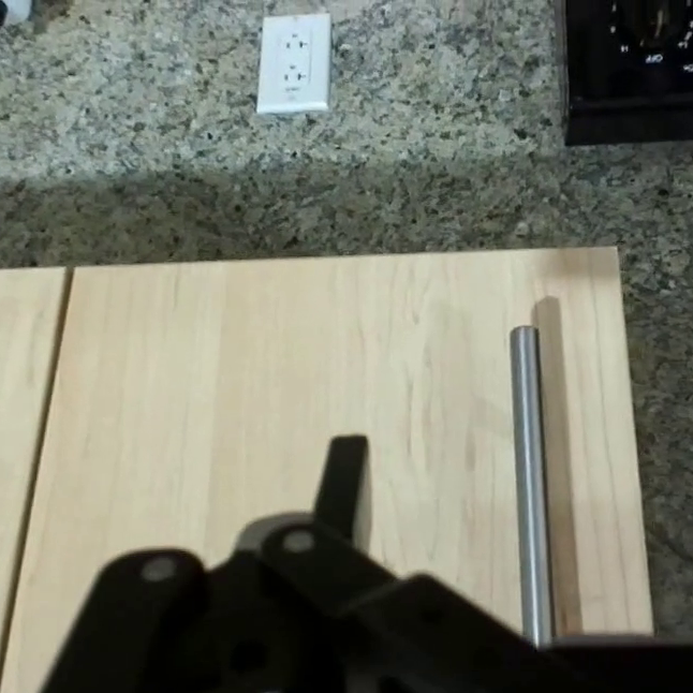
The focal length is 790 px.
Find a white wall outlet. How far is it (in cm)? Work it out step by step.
Pixel: (295, 65)
Edges: (259, 63), (329, 63)
Span in the image = 329 - 259 = 70 px
Physical span ≈ 7.0 cm
Distance = focal length · physical span / span in the image = 790 · 7.0 / 70 = 79.0 cm
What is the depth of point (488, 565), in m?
0.303
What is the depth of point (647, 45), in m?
0.625
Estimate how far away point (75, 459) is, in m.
0.331
